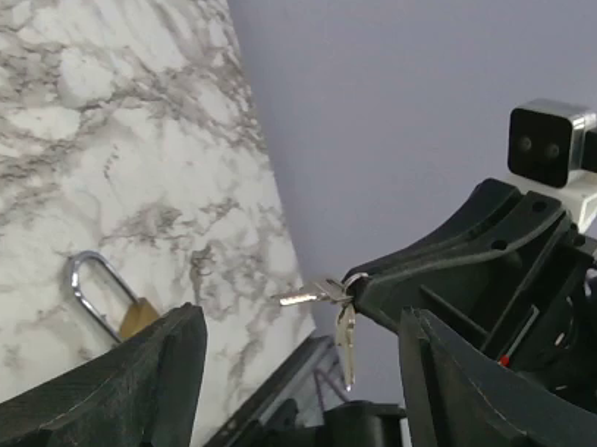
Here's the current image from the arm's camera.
Compared with point (455, 84), is point (91, 74) closer to the camera? True or false? -> true
Can you estimate how far point (379, 412) is from point (239, 41)? A rough figure will do. Tell me briefly. -> The real-world distance between point (239, 41) and point (379, 412) is approximately 584 mm.
closest to cam between point (379, 412) and point (104, 403)? Tell me briefly. -> Comparing point (379, 412) and point (104, 403), the smaller distance from the camera belongs to point (104, 403).
How distant is point (480, 164) from point (455, 84)? A rough figure will do. Tell me briefly. -> Point (455, 84) and point (480, 164) are 117 mm apart.
Estimate the camera's range to point (351, 2). A rough figure will do. Tell me briefly. -> The depth of point (351, 2) is 825 mm.
How far off is point (239, 41) from whoever took this picture? A rough figure will do. Tell me briefly. -> The camera sees point (239, 41) at a depth of 876 mm.
Check whether the distance from the camera to point (480, 164) is below 300 mm. True or false? -> false
How much is the distance from point (91, 74) to point (104, 403)? A rough figure will do. Tell me briefly. -> The real-world distance between point (91, 74) and point (104, 403) is approximately 460 mm.
